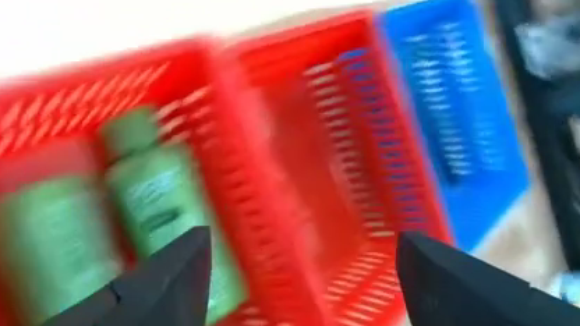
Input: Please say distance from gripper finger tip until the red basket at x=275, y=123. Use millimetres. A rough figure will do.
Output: 185
